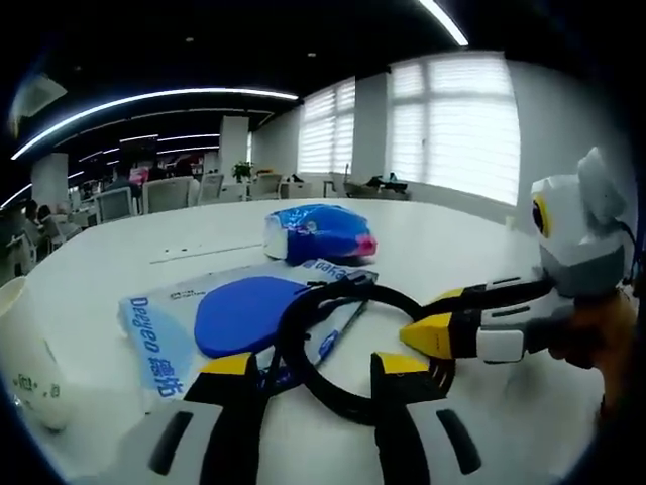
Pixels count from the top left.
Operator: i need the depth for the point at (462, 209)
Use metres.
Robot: 1.753 metres.
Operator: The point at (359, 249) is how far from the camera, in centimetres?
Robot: 28.6 centimetres.
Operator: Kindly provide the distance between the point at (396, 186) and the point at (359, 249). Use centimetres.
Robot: 218.9 centimetres.
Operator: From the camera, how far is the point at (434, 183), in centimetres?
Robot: 201.5 centimetres.
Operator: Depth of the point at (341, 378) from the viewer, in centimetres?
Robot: 12.1 centimetres.
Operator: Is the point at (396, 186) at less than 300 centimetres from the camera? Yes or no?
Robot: Yes.
